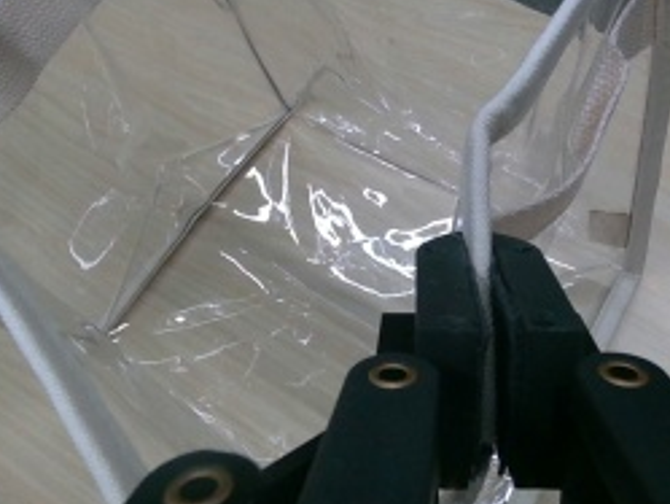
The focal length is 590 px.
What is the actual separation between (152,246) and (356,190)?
128 mm

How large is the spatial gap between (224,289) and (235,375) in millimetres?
52

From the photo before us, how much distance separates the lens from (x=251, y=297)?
338 mm

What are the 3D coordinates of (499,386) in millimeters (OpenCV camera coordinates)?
(23, 19, 82)

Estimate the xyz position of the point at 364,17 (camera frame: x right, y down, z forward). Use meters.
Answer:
(0.022, -0.170, 0.423)

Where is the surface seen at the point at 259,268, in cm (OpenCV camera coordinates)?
(-4.2, 0.9, 34.6)

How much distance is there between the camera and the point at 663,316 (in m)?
0.275

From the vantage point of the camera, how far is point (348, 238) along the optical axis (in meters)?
0.335

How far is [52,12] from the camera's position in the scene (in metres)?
0.202

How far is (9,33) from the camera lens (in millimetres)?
202

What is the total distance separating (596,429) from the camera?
0.062 metres

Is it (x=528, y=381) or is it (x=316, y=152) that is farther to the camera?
(x=316, y=152)

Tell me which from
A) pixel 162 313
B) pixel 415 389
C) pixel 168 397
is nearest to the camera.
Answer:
pixel 415 389

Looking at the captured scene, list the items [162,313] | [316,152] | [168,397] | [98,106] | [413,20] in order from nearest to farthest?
[168,397], [162,313], [316,152], [413,20], [98,106]

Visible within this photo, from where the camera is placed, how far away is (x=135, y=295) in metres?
0.357

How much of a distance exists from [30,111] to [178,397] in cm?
26.0

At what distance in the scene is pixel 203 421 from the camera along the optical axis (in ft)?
1.023

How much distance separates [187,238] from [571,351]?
1.047 ft

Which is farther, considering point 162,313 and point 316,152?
point 316,152

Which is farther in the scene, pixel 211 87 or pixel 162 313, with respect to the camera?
pixel 211 87

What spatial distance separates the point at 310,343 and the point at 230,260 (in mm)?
75

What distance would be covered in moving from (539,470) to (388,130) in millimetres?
311

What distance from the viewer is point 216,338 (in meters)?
0.332
